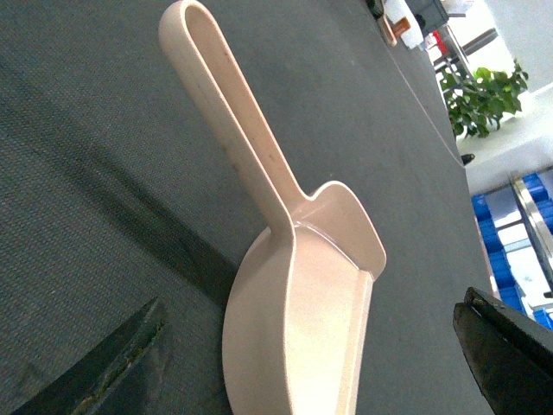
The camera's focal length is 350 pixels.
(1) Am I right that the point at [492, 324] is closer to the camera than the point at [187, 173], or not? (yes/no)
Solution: yes
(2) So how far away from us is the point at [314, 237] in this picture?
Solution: 33.1 centimeters
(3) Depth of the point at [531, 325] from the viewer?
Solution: 7.9 centimeters
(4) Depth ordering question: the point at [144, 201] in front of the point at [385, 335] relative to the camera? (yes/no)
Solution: yes
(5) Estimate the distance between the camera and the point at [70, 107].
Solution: 19.9 centimeters
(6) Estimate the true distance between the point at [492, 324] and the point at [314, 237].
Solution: 24.6 centimeters
